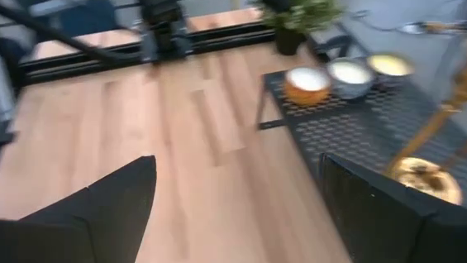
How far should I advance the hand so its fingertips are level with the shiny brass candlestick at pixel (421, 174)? The shiny brass candlestick at pixel (421, 174): 15.7 centimetres.
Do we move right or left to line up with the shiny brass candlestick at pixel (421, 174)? The answer is right.
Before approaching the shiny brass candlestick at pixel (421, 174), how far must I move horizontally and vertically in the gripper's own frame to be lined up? It's 21.8 centimetres to the right and 10.6 centimetres down.
